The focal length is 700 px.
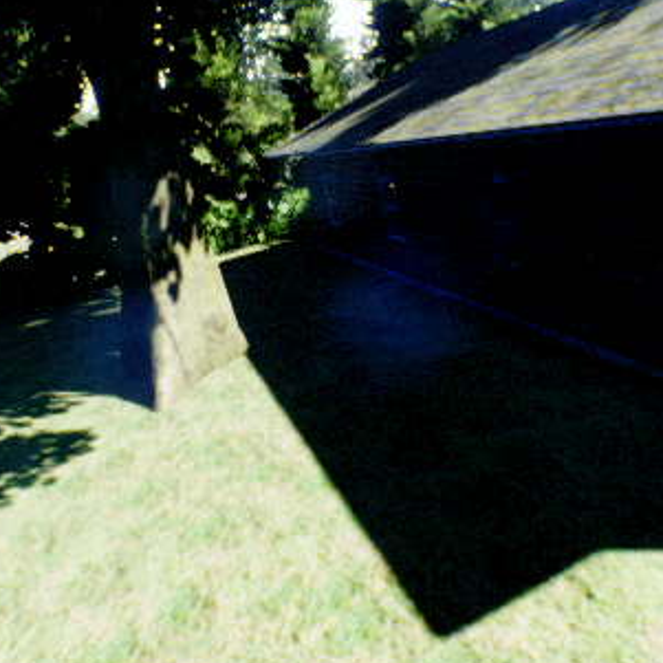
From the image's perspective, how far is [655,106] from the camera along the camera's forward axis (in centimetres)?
658

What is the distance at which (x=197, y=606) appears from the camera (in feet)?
22.2

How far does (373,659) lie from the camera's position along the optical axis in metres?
5.85

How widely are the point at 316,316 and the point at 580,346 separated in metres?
6.50

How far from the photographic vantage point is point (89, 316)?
68.8 feet

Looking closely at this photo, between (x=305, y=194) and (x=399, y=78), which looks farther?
(x=305, y=194)

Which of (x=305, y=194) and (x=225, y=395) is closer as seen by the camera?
(x=225, y=395)

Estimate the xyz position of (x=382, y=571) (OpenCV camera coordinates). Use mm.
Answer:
(407, 2151, 6874)

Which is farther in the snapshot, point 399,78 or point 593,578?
point 399,78

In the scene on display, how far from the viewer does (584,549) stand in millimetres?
6767

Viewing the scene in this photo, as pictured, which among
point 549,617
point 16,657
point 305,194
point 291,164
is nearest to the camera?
point 549,617

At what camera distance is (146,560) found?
300 inches

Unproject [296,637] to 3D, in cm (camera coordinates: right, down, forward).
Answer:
(-34, 250, 619)

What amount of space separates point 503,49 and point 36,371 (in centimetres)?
1265

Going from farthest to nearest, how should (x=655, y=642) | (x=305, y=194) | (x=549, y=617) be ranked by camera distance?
(x=305, y=194), (x=549, y=617), (x=655, y=642)

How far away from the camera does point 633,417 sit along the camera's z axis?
8.99 m

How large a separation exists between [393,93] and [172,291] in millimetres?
9706

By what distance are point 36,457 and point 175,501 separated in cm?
343

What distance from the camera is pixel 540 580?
646 centimetres

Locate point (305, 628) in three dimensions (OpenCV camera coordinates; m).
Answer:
(-0.27, 2.46, 6.28)

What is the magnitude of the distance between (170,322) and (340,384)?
3315 mm

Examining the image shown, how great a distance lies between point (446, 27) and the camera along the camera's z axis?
33.6 metres

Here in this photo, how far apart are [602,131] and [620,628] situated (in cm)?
603
